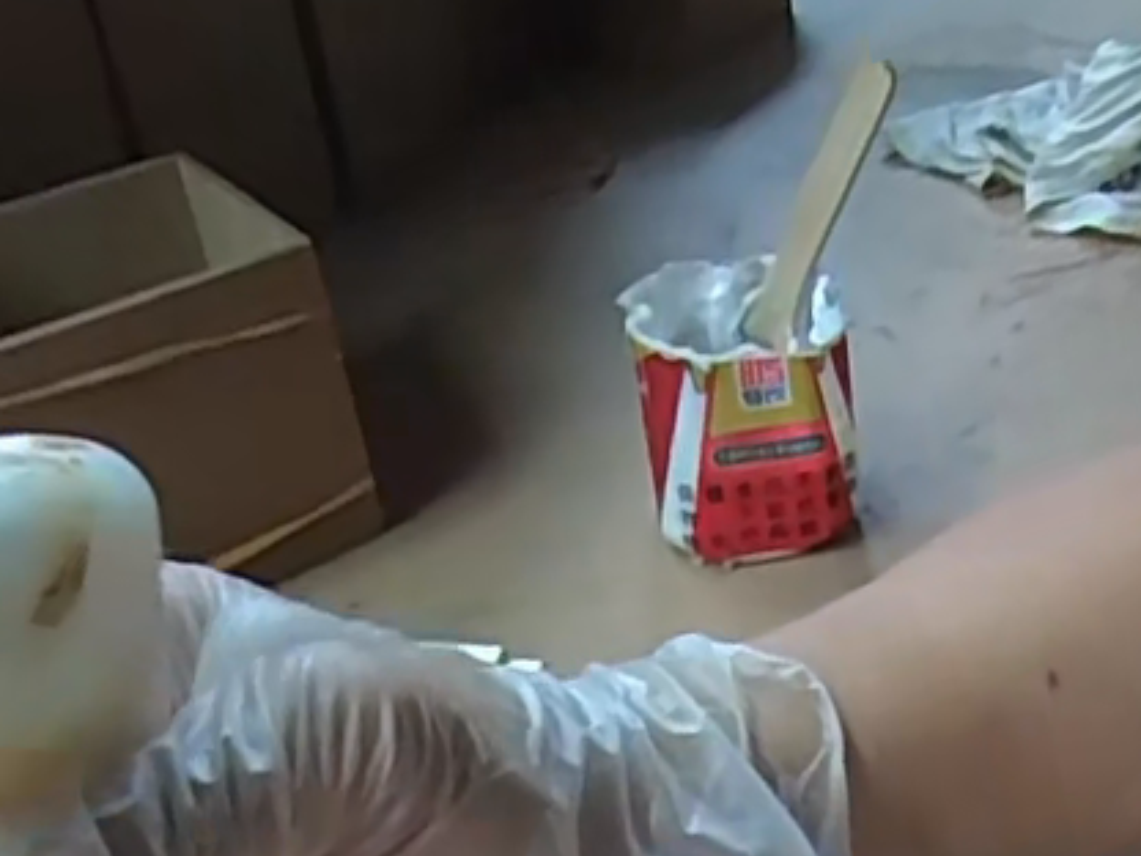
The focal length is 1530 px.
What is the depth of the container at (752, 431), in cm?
49.7
